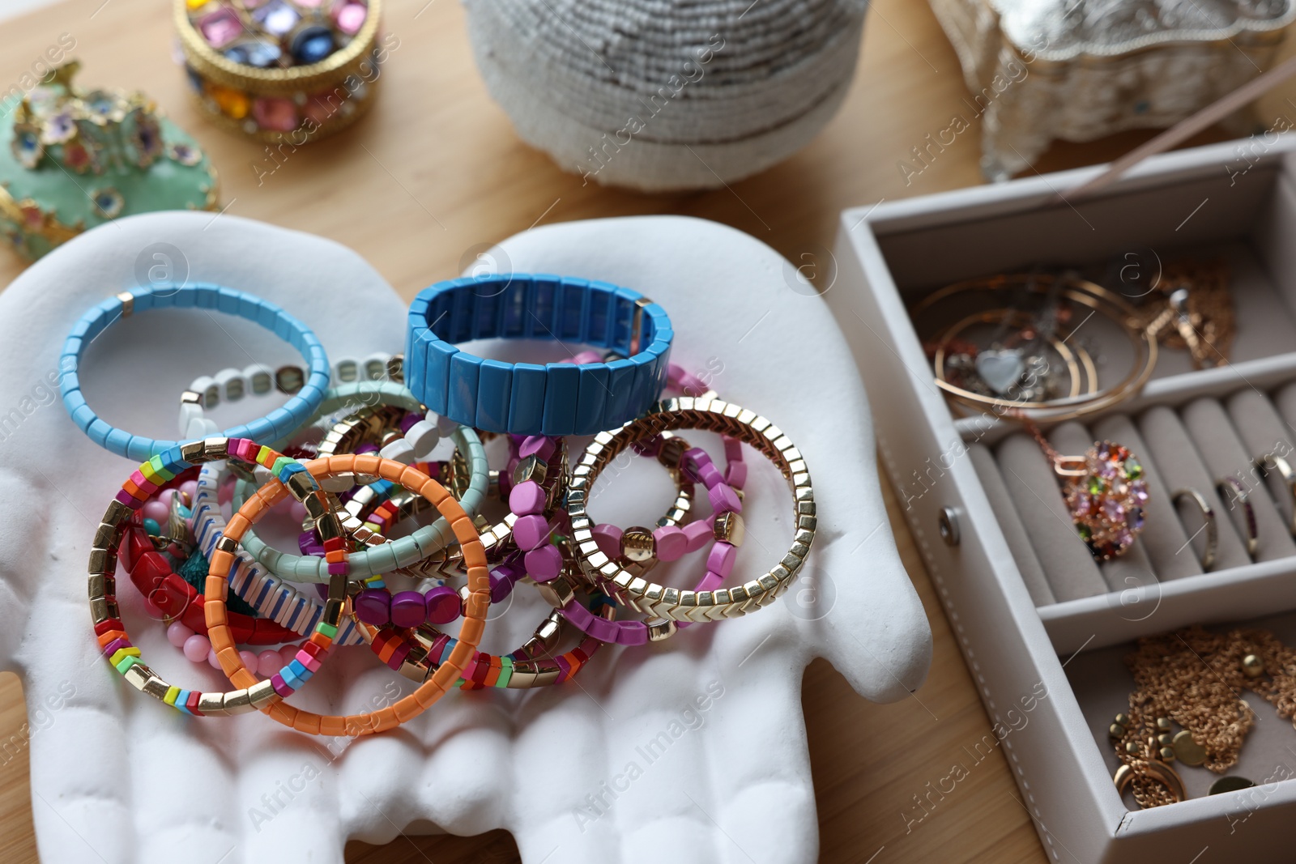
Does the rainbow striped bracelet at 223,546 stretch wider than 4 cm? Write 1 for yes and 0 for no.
1

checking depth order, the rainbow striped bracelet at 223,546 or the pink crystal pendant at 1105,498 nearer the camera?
The rainbow striped bracelet.

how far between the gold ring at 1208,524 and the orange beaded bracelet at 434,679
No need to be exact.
~22 cm.

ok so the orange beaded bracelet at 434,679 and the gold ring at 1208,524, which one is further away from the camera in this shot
The gold ring.

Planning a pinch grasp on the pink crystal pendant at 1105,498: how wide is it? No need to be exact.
~2 cm.

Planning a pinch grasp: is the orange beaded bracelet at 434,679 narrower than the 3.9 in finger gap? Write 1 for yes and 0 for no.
1

